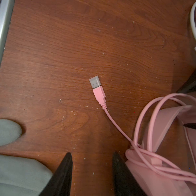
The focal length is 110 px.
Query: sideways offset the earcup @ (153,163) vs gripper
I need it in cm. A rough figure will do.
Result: 8 centimeters to the right, approximately.
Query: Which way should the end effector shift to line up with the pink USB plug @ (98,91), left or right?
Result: From what I can see, right.
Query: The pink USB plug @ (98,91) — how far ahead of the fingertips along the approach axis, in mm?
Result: About 105 millimeters.
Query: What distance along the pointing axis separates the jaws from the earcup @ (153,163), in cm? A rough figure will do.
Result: Looks like 3 centimeters.
